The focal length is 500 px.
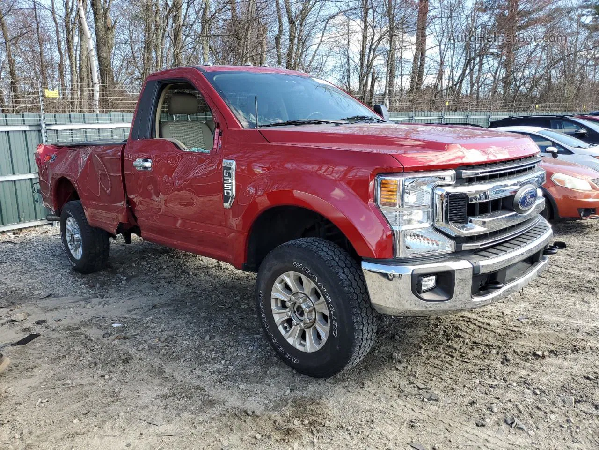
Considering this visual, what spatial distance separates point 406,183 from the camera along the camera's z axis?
274cm

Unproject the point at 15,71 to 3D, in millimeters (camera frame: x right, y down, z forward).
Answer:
(-11354, -6150, 19938)

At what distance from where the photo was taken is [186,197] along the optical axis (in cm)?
401

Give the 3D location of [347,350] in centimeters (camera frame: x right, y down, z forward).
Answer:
(29, 75, 297)

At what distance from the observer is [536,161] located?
359 centimetres

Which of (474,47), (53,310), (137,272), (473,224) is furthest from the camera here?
(474,47)

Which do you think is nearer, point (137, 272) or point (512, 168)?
point (512, 168)

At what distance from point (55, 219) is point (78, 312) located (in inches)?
81.8

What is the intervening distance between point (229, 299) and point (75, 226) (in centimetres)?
213

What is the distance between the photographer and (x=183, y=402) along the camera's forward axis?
304 cm

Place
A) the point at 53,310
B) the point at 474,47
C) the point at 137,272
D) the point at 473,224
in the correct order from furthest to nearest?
the point at 474,47 → the point at 137,272 → the point at 53,310 → the point at 473,224

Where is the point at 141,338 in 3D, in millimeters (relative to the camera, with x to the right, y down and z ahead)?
(-1261, 903, 3967)

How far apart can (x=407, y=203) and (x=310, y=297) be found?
34.8 inches

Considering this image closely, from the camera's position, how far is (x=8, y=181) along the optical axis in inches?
324

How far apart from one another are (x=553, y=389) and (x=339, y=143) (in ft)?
6.58

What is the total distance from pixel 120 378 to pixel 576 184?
6220 mm

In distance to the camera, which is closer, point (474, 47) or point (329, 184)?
point (329, 184)

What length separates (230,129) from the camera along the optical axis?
12.0 ft

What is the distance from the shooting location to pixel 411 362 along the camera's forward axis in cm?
347

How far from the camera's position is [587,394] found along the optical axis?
2986mm

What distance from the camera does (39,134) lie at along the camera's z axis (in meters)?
8.58

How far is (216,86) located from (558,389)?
3.22 metres

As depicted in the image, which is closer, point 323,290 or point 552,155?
point 323,290
